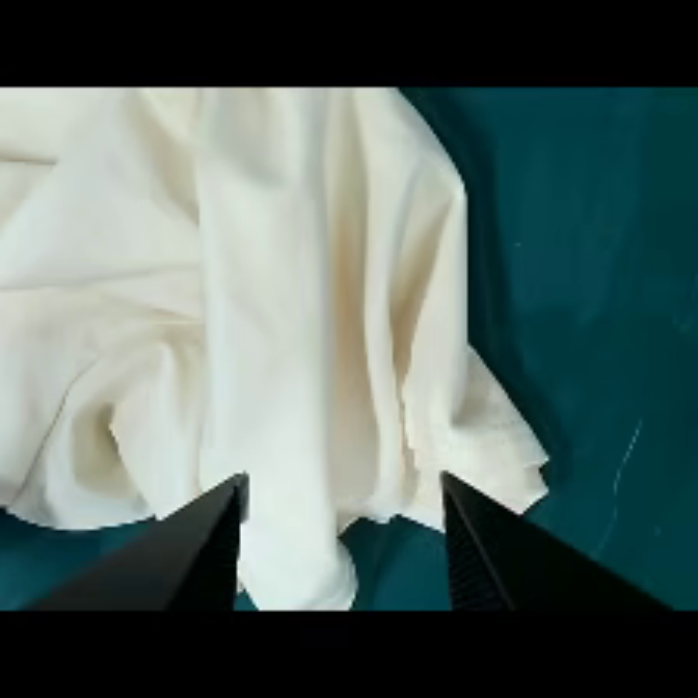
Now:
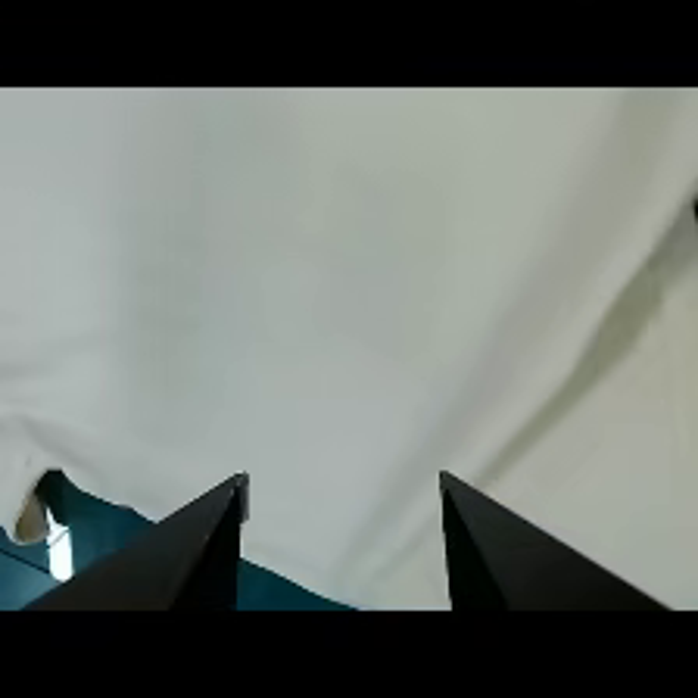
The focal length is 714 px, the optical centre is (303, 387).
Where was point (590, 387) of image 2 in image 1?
hidden
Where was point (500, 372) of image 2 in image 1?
hidden
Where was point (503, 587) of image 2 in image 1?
on the gripper
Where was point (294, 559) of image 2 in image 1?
out of view
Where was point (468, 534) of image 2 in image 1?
on the gripper
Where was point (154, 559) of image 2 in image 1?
on the gripper
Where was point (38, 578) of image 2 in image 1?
out of view
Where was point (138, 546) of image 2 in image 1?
on the gripper
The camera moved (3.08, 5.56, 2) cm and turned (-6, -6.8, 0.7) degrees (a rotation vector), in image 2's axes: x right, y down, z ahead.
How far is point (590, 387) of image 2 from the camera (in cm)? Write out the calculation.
Same point in image 1: hidden, so can't triangulate
Depth ≈ 30.7 cm
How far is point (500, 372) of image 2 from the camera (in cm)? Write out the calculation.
Same point in image 1: hidden, so can't triangulate
Depth ≈ 32.3 cm
